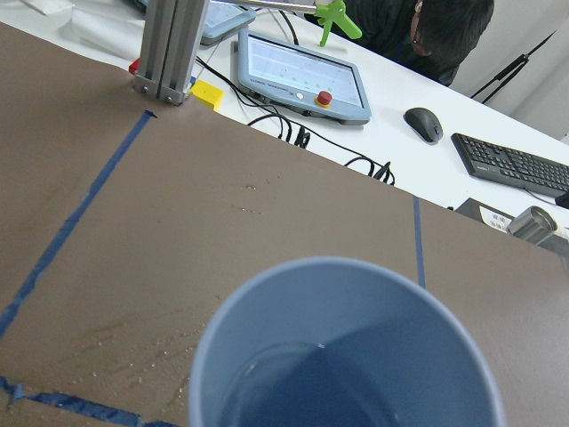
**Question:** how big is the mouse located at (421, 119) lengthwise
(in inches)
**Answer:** 3.9 inches

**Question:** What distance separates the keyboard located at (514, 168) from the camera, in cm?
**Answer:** 99.5 centimetres

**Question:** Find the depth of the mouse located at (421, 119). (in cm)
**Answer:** 96.1 centimetres

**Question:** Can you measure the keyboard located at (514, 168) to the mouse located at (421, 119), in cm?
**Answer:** 26.3 centimetres

